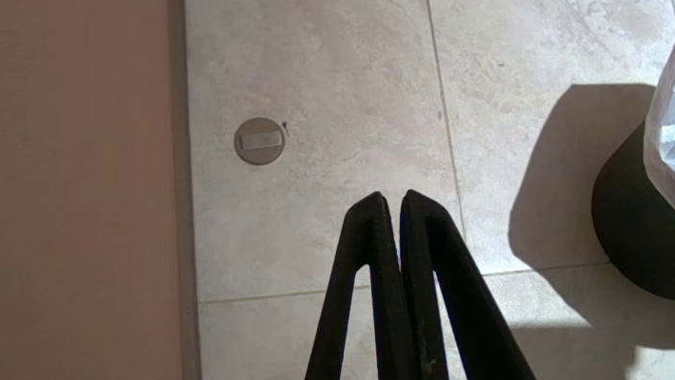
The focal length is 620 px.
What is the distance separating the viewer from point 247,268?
2.230 feet

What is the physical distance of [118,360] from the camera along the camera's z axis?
0.45 metres

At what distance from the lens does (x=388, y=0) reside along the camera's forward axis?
0.81 m

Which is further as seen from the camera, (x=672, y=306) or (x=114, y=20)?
(x=672, y=306)

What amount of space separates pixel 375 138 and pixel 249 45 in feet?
0.65

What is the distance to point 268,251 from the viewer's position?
0.69 m

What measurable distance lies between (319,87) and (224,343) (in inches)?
12.78

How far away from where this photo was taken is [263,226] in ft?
2.28

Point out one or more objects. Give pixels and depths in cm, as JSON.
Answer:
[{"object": "black bin", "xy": [643, 226], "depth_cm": 59.9}]

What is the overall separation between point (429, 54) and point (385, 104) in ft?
0.29

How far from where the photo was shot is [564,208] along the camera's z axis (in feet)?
2.32

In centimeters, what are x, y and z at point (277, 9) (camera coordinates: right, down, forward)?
(-8.0, -22.7, 79.6)

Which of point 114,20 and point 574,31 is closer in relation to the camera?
point 114,20

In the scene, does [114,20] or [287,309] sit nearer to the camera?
[114,20]

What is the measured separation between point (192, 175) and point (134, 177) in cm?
18.5

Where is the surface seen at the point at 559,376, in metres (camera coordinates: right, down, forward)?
(0.236, 0.201, 0.646)

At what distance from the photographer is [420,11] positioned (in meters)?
0.80

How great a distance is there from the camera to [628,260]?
65.4 cm
